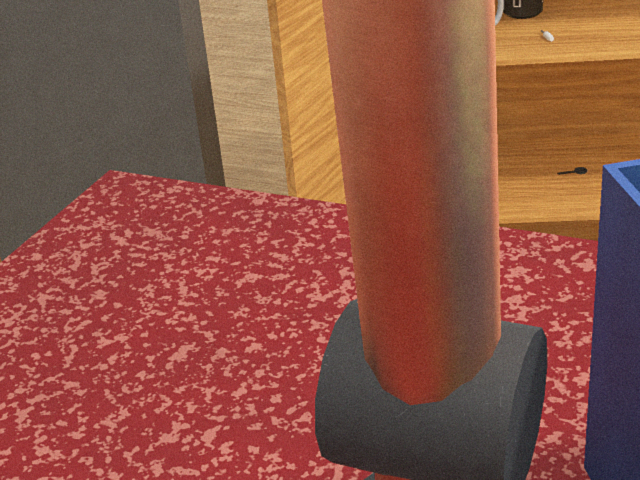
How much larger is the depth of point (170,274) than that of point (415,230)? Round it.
18 inches
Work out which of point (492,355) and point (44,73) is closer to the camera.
point (492,355)
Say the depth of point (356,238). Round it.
20 inches
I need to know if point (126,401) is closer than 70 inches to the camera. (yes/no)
yes
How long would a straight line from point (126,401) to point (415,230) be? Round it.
15 inches
